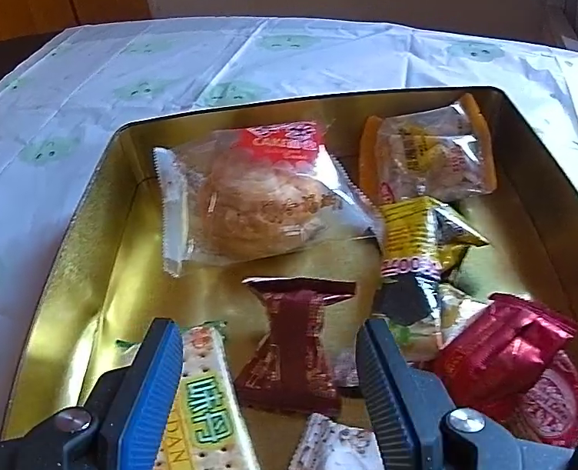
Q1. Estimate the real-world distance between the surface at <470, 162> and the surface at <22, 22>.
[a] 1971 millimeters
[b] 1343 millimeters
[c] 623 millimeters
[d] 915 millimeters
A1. b

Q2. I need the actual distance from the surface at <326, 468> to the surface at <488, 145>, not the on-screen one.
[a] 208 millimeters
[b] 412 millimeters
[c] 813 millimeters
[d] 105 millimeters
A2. a

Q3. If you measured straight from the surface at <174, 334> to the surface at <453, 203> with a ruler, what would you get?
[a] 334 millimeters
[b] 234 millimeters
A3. b

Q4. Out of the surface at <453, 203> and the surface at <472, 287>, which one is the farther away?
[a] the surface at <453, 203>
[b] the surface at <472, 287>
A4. a

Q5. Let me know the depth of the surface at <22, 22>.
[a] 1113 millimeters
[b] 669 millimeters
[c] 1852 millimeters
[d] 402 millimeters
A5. a

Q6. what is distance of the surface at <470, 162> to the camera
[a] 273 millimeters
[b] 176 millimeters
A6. a

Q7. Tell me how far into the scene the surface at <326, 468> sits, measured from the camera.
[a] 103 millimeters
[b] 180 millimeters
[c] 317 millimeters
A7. b

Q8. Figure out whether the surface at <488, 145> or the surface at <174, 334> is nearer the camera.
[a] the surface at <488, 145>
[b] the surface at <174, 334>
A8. b

